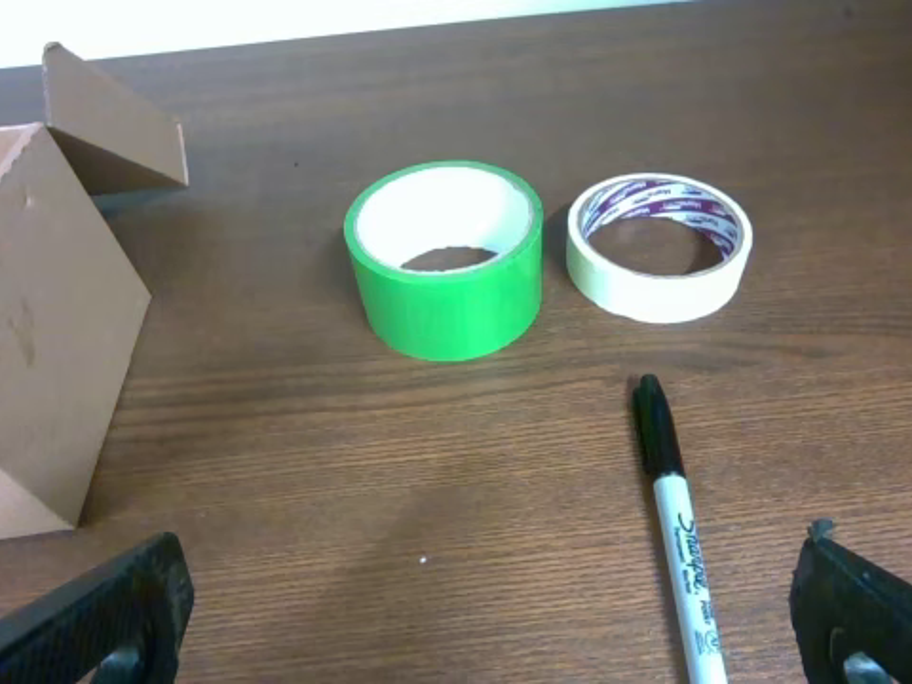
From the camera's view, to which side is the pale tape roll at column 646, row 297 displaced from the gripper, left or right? Right
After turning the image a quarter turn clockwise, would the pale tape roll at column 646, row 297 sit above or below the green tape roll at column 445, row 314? Below
